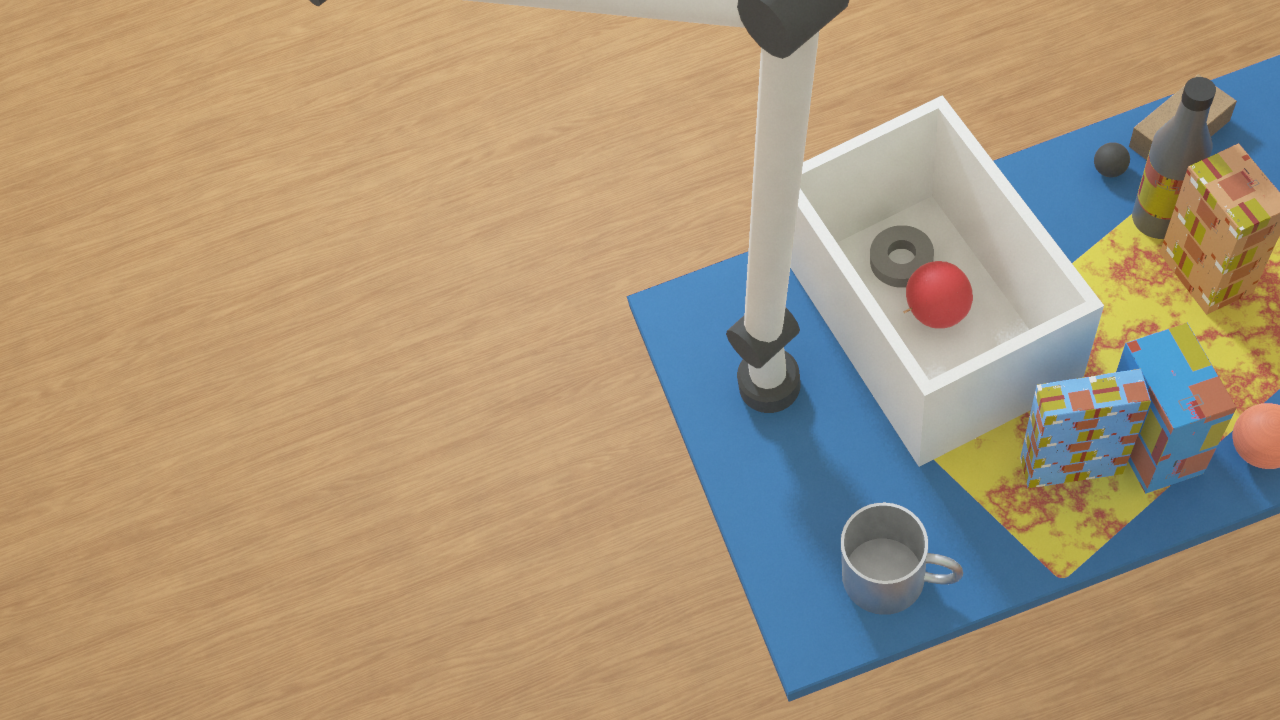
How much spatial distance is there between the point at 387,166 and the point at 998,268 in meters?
1.597

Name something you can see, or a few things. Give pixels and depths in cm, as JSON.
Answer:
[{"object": "box", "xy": [1176, 407], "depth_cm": 139.0}]

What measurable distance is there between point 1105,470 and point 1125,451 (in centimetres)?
4.5

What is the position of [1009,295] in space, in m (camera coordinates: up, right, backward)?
(0.071, 0.409, -1.629)

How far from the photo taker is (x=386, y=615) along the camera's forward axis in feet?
8.107

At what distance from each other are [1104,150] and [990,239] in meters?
0.195

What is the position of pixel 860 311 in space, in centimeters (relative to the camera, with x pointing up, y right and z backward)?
(4.9, 22.4, -149.7)

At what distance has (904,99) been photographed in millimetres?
2823

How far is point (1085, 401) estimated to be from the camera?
138.8 cm

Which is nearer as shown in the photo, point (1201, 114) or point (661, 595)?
point (1201, 114)

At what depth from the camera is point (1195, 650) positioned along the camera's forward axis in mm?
2266

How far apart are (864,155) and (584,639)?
1.117m

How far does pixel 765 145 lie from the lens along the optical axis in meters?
1.146

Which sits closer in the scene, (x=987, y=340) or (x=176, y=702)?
(x=987, y=340)

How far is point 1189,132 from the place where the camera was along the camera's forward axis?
1.503 m

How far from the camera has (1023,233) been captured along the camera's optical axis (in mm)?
1510

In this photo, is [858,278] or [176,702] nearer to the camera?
[858,278]

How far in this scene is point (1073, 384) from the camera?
4.585 ft
